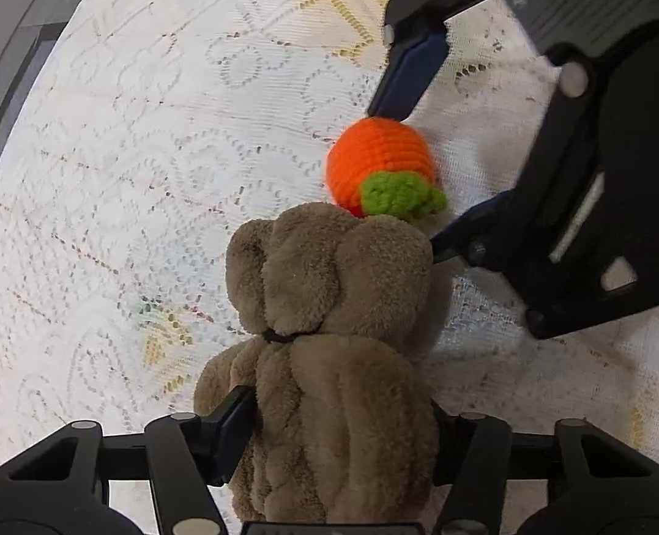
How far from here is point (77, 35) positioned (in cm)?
26.6

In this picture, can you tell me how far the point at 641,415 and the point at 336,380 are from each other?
0.121m

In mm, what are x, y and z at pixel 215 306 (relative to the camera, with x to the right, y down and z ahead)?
(-49, 16, 191)

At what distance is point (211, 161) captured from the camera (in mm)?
205

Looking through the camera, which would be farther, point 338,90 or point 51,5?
point 51,5

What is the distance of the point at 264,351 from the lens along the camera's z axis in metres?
0.131

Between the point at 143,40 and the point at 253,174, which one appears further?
the point at 143,40

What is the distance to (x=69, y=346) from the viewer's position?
216 millimetres

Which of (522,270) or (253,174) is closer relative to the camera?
(522,270)

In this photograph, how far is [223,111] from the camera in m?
0.209

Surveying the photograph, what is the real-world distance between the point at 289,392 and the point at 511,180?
111mm

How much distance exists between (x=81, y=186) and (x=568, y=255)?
0.804ft

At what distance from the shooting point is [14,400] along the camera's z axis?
226mm

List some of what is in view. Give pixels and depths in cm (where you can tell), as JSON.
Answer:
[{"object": "brown plush toy", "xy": [331, 345], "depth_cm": 11.7}, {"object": "white lace tablecloth", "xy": [135, 138]}]

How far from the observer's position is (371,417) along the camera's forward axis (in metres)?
0.102

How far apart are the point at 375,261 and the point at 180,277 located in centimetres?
11.0

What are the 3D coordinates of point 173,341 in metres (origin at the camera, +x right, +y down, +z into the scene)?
(-0.070, 0.033, 0.195)

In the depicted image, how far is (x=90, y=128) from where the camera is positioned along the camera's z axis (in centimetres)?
23.9
